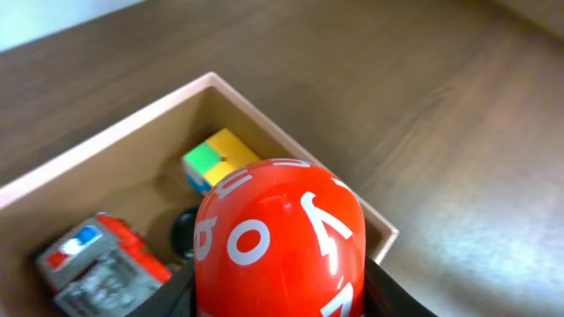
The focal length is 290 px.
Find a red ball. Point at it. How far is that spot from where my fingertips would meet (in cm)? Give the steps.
Where the fingertips would meet: pixel (279, 260), depth ~ 9.5 cm
Red ball: pixel (280, 239), depth ~ 6.7 cm
Forward = object depth - fingertip depth = 6.7 - 9.5 = -2.8 cm
Right of the fingertips ~ 0.1 cm
Down from the fingertips ~ -1.5 cm
Distance = sqrt(forward**2 + right**2 + down**2) = sqrt((-2.8)**2 + 0.1**2 + (-1.5)**2) = 3.2 cm
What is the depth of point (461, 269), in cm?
29.2
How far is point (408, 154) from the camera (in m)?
0.36
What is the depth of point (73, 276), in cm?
17.2
